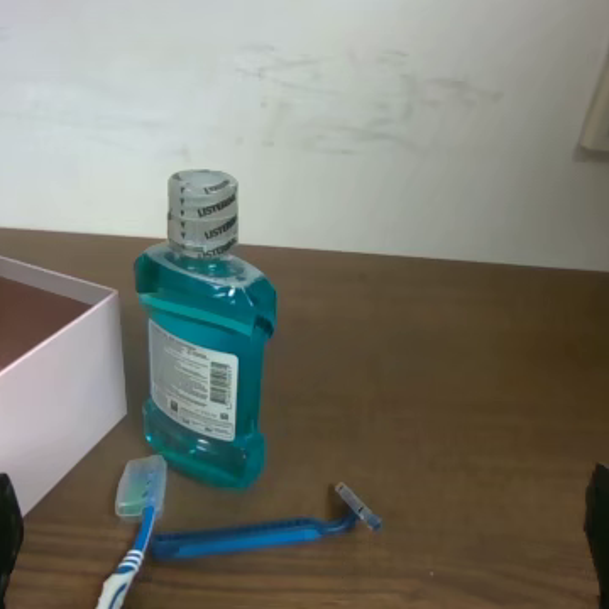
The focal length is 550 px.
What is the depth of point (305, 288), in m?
0.551
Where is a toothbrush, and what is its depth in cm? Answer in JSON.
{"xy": [142, 484], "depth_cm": 30.1}
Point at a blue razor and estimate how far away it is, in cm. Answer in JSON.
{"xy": [173, 547], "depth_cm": 26.9}
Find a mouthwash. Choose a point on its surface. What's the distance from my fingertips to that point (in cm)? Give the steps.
Where the fingertips would meet: at (281, 504), depth: about 9.5 cm
Mouthwash: at (207, 295), depth: about 25.4 cm
Ahead = object depth - fingertip depth = 25.4 - 9.5 = 15.9 cm
Right of the fingertips: about -3.5 cm
Down from the fingertips: about -3.8 cm
Straight-line distance = sqrt(ahead^2 + right^2 + down^2) = sqrt(15.9^2 + (-3.5)^2 + (-3.8)^2) = 16.7 cm
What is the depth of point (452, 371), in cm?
44.4
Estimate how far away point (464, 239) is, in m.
0.634
